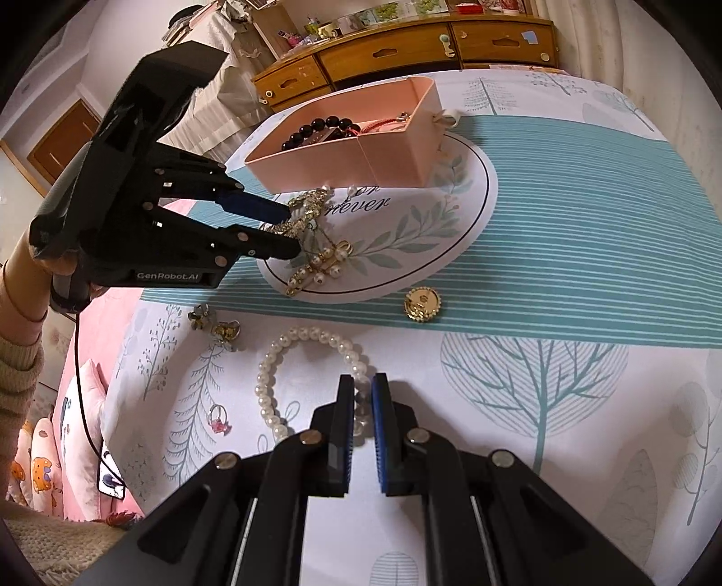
The camera is separated from the surface at (504, 317) by five inches.
The surface at (254, 86) lies at roughly thirty-six inches from the camera.
Depth comparison of the surface at (260, 309) and the surface at (473, 432): the farther is the surface at (260, 309).
The surface at (407, 237) sits seven inches from the camera.
The range from the camera to the surface at (207, 374) is seven inches.
